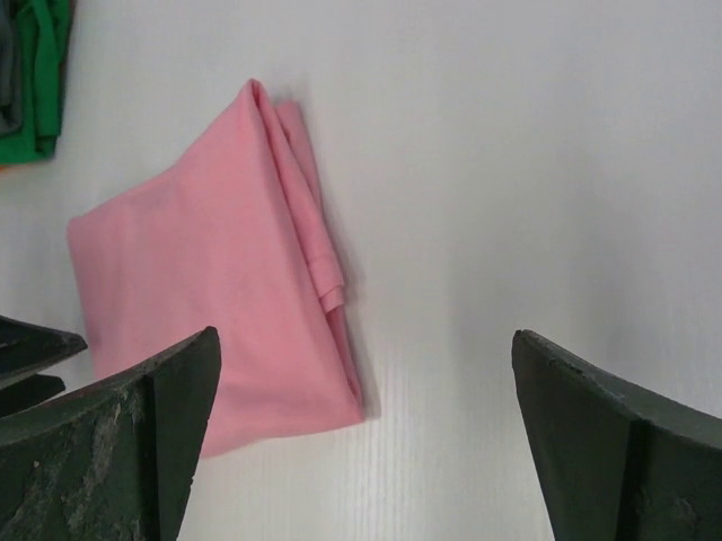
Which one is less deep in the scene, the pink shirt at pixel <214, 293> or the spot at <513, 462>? the spot at <513, 462>
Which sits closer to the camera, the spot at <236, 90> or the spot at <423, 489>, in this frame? the spot at <423, 489>
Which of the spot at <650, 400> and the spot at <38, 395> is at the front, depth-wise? the spot at <650, 400>
